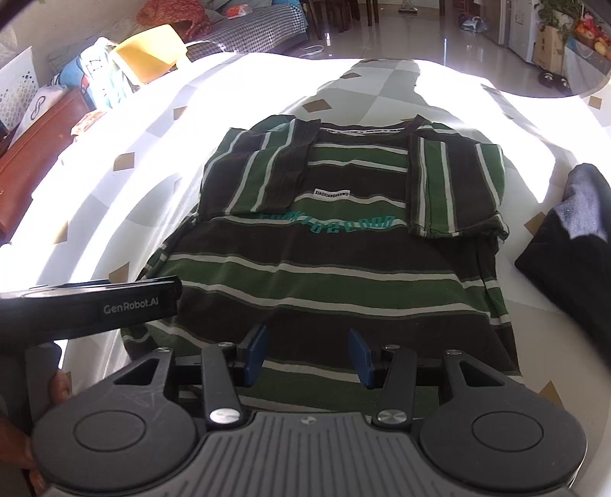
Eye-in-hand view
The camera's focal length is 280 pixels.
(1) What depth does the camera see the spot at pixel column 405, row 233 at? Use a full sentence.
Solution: The spot at pixel column 405, row 233 sits 237 millimetres from the camera.
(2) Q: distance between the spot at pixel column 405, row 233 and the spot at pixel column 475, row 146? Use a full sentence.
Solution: Taking depth into account, the spot at pixel column 405, row 233 and the spot at pixel column 475, row 146 are 167 millimetres apart.
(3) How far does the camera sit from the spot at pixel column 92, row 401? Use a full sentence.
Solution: Along the camera's viewing axis, the spot at pixel column 92, row 401 is 51 millimetres out.
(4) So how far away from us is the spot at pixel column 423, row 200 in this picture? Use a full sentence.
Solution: The estimated depth of the spot at pixel column 423, row 200 from the camera is 252 millimetres.
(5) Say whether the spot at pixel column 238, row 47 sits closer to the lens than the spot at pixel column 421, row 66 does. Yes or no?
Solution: No.
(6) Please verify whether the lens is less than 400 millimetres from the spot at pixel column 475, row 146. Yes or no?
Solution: Yes.
